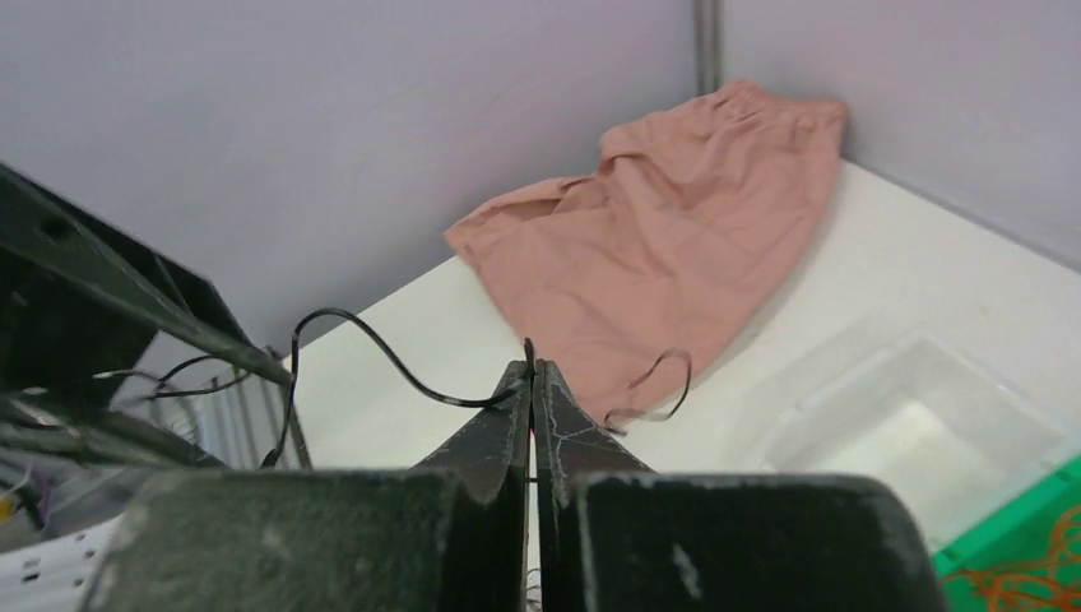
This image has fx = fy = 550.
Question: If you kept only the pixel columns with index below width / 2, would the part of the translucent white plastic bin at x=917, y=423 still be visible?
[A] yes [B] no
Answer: [B] no

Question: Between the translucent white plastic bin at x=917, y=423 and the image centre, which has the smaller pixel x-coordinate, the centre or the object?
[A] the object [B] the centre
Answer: [B] the centre

